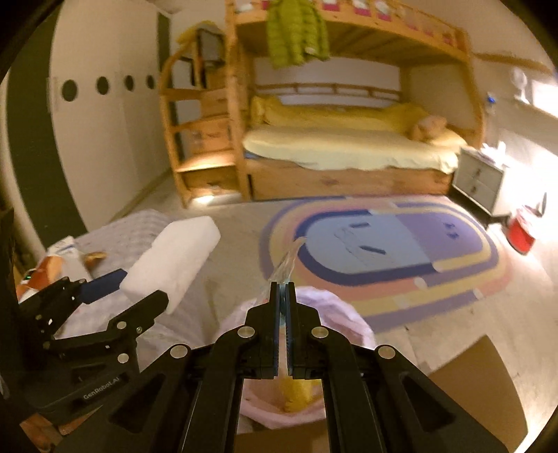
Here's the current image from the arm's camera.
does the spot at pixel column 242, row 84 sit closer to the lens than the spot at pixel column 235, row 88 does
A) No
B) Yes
A
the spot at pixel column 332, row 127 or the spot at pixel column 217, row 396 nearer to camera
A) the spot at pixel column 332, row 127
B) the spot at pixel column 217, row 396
B
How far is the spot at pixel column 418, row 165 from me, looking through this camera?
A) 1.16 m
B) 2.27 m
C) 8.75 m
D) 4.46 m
A
